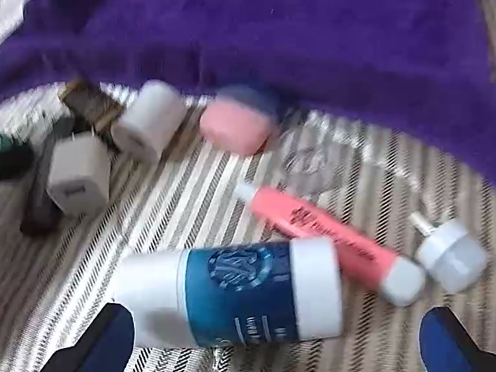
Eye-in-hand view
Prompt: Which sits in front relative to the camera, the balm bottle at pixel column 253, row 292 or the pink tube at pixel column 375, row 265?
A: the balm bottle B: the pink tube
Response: A: the balm bottle

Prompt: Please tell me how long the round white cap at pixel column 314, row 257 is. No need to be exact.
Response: 0.03 metres

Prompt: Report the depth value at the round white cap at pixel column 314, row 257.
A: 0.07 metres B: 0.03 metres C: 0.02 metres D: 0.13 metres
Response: D: 0.13 metres

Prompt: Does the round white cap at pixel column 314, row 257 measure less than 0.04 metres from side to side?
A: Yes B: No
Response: A: Yes

